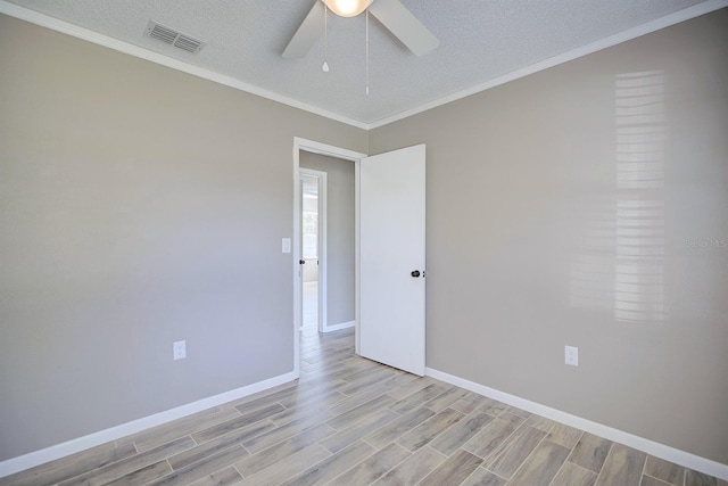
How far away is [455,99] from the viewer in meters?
2.87

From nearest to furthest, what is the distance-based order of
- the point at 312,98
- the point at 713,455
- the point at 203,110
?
the point at 713,455 < the point at 203,110 < the point at 312,98

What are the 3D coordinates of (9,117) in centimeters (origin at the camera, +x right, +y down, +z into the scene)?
(-194, -68, 181)

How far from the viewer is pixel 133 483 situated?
1.72m

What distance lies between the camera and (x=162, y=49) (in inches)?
87.4

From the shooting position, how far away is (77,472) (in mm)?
1793

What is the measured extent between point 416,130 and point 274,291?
202cm

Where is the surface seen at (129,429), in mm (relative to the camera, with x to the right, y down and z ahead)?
(-1522, 1209, 2141)

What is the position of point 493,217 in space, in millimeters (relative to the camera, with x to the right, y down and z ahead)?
(1034, -200, 2646)

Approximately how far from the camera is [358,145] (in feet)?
11.8

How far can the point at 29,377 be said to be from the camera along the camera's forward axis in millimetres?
1853

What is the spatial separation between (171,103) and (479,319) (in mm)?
2864

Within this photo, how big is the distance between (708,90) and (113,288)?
3663 mm

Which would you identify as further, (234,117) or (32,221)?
(234,117)

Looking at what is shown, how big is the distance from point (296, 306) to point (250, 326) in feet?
1.46

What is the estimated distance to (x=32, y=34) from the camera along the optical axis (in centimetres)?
187

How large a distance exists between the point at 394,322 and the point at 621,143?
2.27 m

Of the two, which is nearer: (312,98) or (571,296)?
(571,296)

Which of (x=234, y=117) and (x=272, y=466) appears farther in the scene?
(x=234, y=117)

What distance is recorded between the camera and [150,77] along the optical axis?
2.26 m

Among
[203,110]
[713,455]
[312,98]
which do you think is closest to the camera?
[713,455]

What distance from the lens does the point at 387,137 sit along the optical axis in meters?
3.50

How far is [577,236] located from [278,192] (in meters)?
2.32
